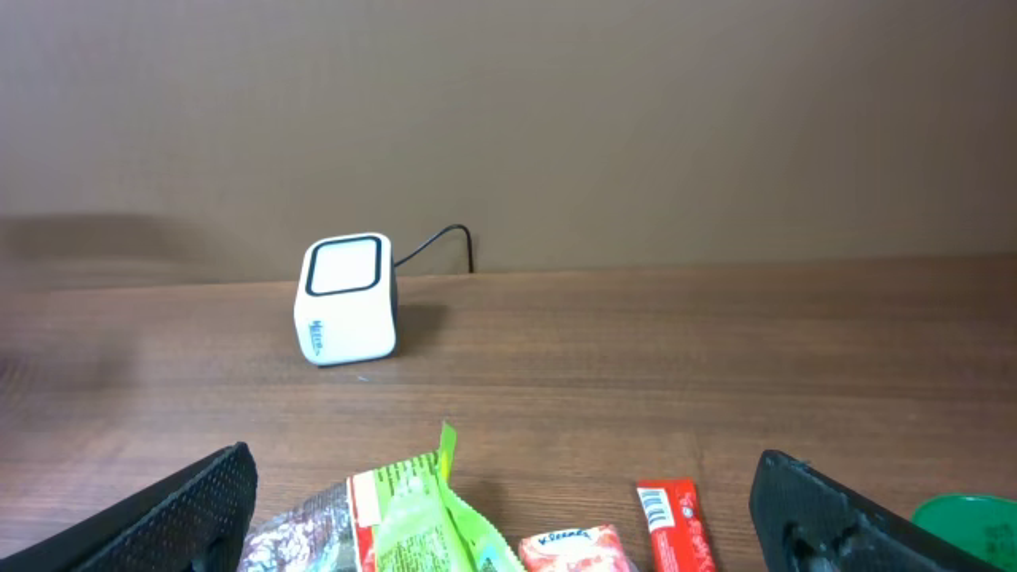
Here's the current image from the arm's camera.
(1) Planning a pinch grasp: is the white barcode scanner narrower than the 6cm finger gap? Return JSON.
Solution: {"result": false}
(2) The white barcode scanner and the small red-and-white packet at (574, 548): which is further from the camera? Return JSON.
Solution: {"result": "white barcode scanner"}
(3) The white barcode scanner at (347, 299) and the small red-and-white packet at (574, 548): distance (centimeters)? Return JSON.
Solution: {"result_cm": 30.3}
